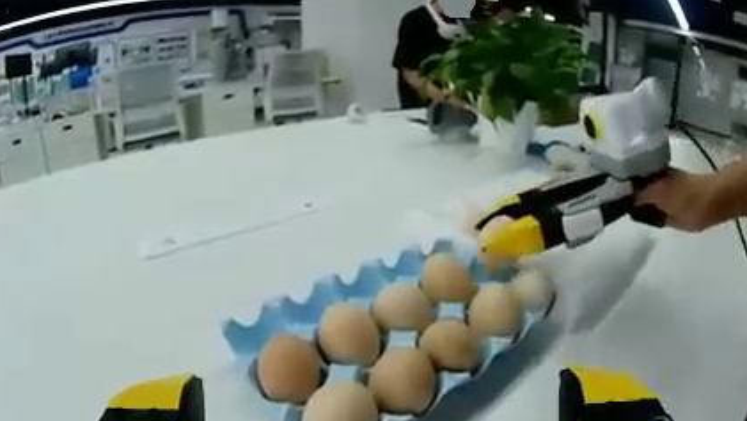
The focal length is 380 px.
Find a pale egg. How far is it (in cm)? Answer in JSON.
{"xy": [350, 338], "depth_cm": 22.4}
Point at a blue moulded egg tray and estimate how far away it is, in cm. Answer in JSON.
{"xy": [283, 315], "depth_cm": 27.0}
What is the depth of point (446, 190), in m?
0.595
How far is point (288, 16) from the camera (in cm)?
583.7
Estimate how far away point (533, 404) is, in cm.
21.8
